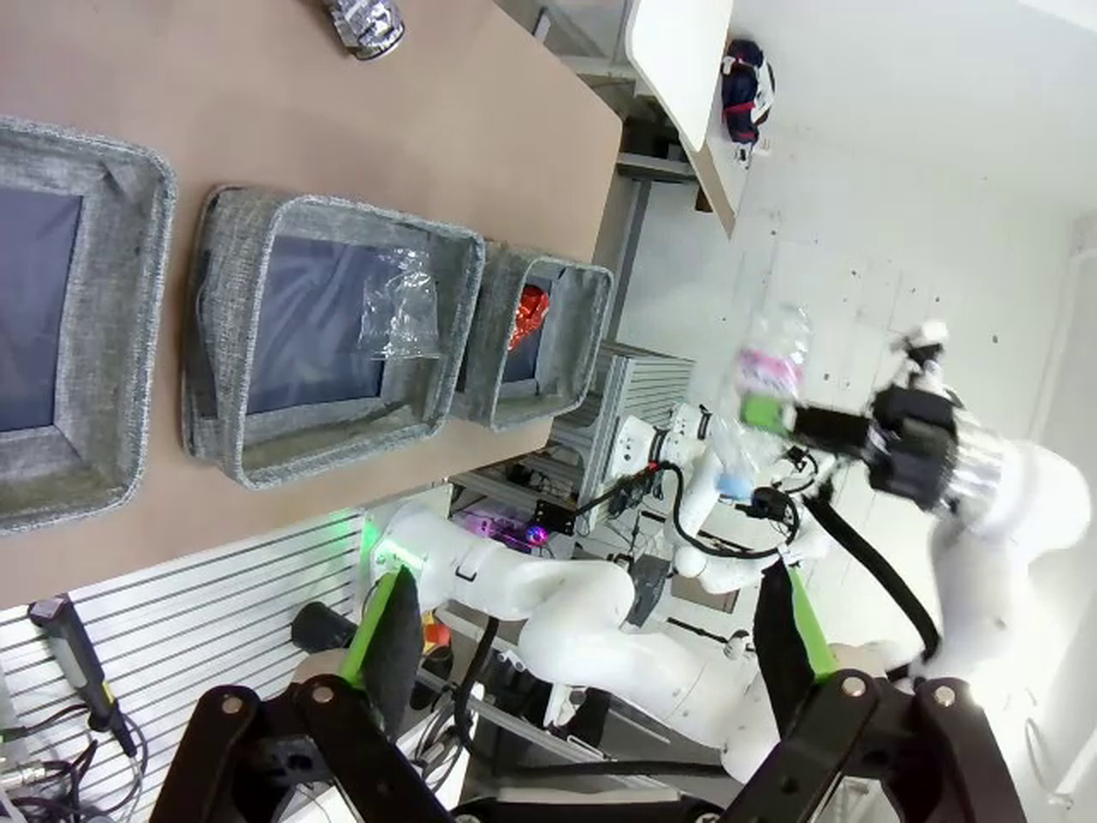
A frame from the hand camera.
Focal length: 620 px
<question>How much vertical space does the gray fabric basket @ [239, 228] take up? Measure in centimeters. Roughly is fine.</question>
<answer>9 cm</answer>
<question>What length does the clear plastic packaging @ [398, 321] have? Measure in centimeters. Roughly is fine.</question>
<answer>11 cm</answer>
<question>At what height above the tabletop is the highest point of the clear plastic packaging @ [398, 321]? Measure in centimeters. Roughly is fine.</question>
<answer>4 cm</answer>
